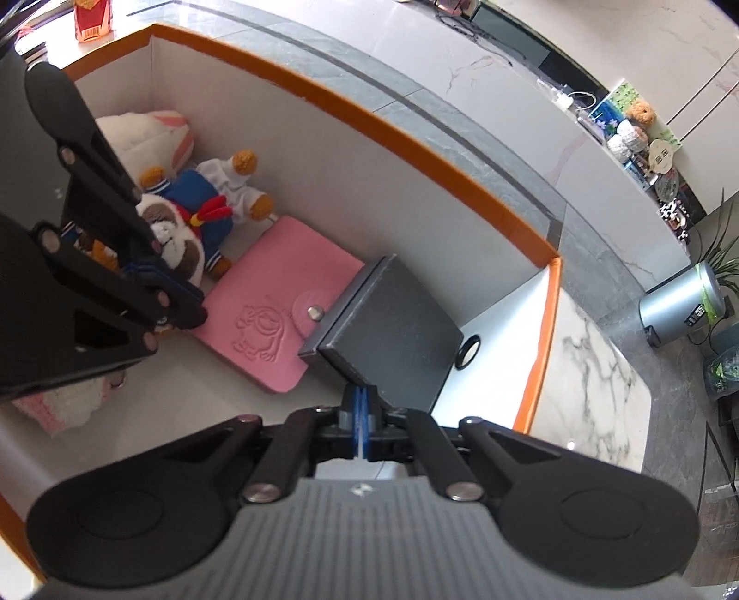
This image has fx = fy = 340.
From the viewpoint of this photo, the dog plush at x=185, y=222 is 0.164 m away.
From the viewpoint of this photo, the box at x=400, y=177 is 0.161 m away.
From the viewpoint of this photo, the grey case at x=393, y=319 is 0.182 m away.
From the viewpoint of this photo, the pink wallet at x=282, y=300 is 0.194 m away.
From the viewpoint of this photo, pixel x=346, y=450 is 0.091 m away.
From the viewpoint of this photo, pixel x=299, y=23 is 1.240 m away.
